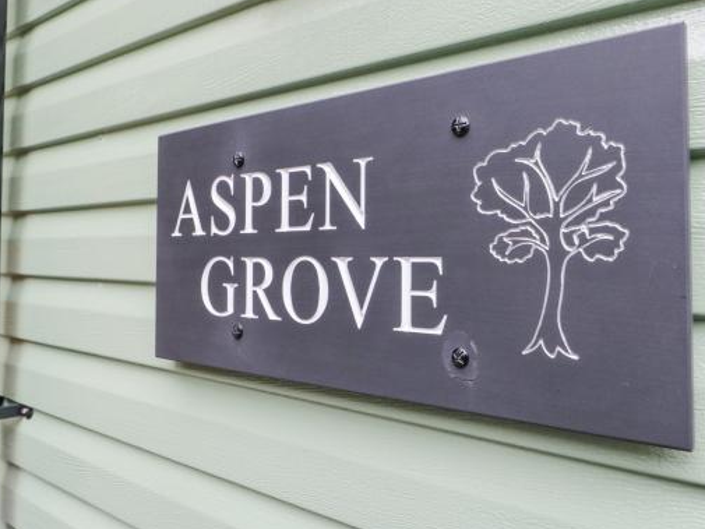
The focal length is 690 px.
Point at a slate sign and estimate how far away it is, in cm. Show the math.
Location: (450, 243)
Edges: (161, 247), (684, 235)
Span in pixels = sqrt((684 - 161)^2 + (247 - 235)^2) = 523 px
Physical span ≈ 23.5 cm
Depth = focal length * physical span / span in pixels = 690 * 23.5 / 523 = 31.0 cm
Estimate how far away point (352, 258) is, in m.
0.346
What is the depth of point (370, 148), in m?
0.341
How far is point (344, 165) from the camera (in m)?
0.351
